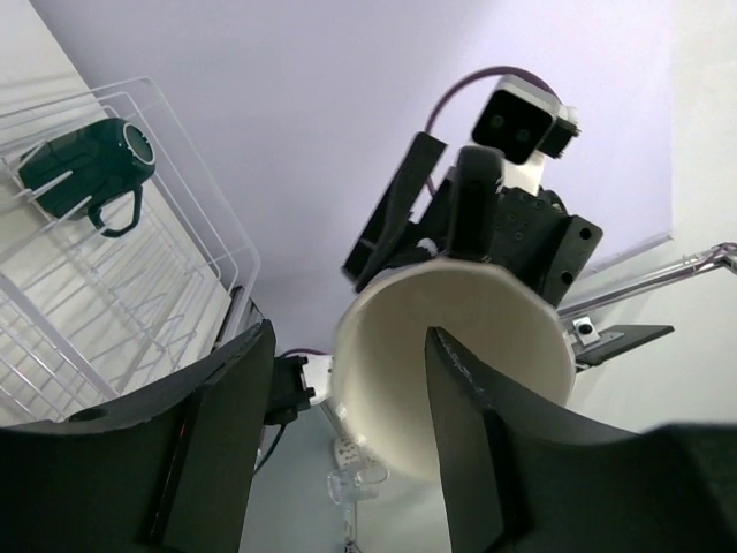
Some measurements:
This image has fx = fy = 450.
Question: Which object lies further away from the lens, the point at (417,118) or the point at (78,141)?
Answer: Looks like the point at (417,118).

Question: Which object, the point at (276,232) or the point at (195,340), has more distance to the camera?
Answer: That's the point at (276,232).

Question: Which one is closer to the lens, the point at (42,161) or the point at (82,65), in this image?
Answer: The point at (42,161).

Question: How far back from the lens is the point at (317,84), in centimeters?
Answer: I'd say 71 cm.

